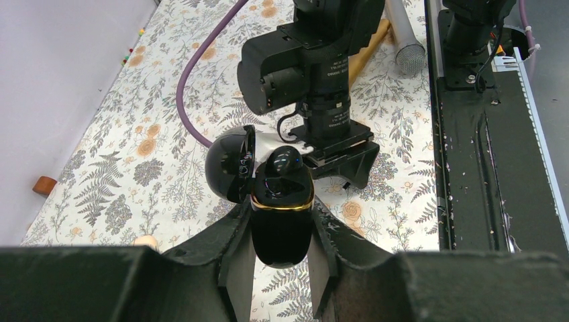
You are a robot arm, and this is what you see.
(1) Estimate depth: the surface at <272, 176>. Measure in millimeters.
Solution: About 112 millimeters
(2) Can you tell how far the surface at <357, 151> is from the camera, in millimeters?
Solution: About 356 millimeters
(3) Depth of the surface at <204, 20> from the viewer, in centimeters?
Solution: About 74.3 centimeters
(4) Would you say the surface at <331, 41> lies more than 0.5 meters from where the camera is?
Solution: No
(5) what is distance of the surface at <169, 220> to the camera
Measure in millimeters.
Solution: About 480 millimeters
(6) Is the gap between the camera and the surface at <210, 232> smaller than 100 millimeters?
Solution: Yes
